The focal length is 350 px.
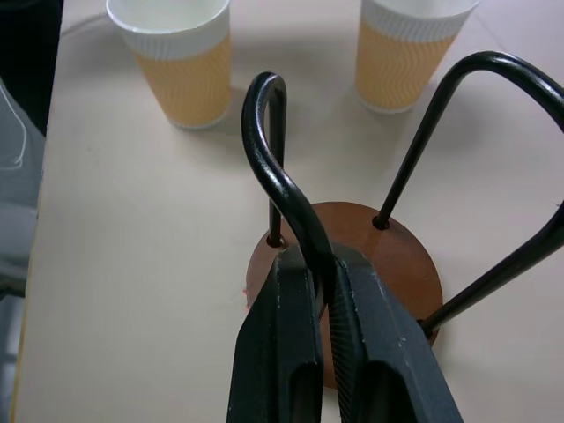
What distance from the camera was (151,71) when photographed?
218 mm

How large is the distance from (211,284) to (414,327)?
0.530ft

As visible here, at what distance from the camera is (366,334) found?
0.198ft

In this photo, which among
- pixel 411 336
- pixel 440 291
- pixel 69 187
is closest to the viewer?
pixel 411 336

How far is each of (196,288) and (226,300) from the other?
20 mm

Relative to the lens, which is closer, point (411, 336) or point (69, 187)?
point (411, 336)

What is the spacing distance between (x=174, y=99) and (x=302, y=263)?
19.7cm

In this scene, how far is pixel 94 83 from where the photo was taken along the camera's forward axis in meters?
0.294

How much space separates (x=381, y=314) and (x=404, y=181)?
0.116 meters

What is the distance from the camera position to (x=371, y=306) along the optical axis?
66 millimetres

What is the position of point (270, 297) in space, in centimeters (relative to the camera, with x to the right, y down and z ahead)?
(-0.1, 1.7, 7.0)

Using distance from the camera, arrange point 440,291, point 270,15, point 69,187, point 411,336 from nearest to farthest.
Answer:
point 411,336
point 440,291
point 69,187
point 270,15

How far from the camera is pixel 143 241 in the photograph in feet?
0.736

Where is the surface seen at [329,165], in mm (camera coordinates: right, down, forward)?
(38, -34, 254)

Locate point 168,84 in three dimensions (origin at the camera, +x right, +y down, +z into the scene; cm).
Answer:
(-7.0, -8.2, 22.5)

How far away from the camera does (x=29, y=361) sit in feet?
0.626

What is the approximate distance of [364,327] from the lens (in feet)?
0.202

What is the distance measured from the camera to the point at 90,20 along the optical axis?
33.3cm

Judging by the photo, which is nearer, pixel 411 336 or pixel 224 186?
pixel 411 336

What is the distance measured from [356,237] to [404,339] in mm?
152

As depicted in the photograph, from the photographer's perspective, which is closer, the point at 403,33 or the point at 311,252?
the point at 311,252

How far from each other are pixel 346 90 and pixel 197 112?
0.413 feet

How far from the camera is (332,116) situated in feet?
0.913
